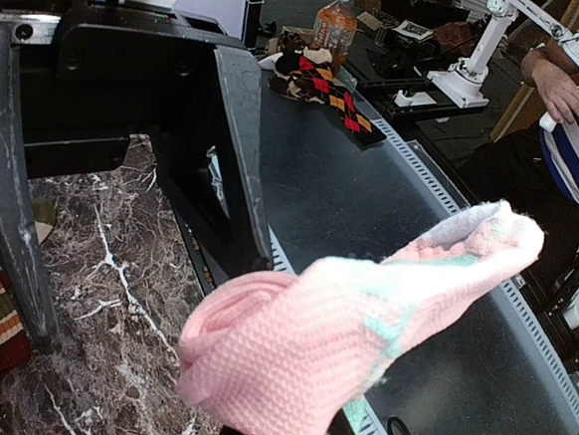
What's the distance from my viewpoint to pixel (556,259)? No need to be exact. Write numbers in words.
sixty-three centimetres
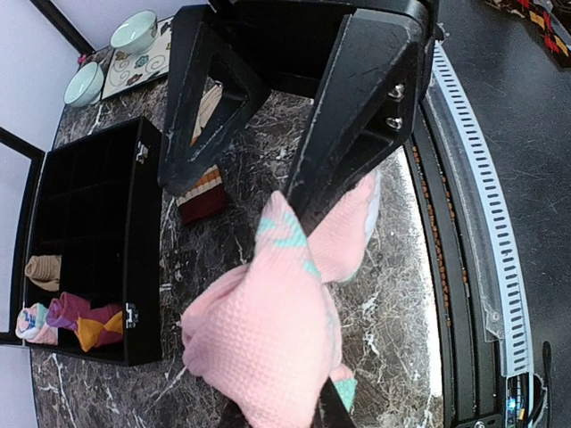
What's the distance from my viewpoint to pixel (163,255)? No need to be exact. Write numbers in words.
forty-two centimetres
